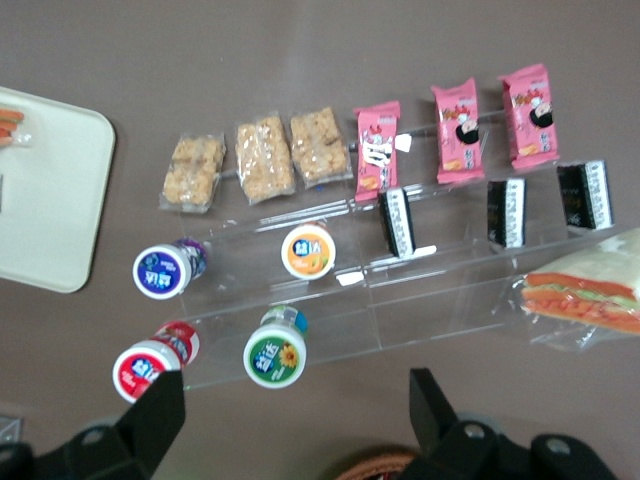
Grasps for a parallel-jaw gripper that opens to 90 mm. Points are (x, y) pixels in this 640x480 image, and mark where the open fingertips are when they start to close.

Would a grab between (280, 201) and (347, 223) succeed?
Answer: No

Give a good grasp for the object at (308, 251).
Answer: [[277, 237], [342, 261]]

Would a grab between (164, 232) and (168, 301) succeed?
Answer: Yes

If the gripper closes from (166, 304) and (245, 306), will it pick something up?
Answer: No

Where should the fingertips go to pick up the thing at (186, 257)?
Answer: [[156, 236], [186, 299]]

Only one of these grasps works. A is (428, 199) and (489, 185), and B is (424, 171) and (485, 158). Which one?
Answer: B

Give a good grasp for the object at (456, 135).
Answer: [[419, 138], [483, 126]]

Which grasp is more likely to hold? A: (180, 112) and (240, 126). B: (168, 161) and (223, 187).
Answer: B

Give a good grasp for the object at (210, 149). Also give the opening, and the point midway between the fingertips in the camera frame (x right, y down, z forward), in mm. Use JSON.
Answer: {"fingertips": [[166, 166], [227, 178]], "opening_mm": 86, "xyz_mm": [-174, -93, 523]}

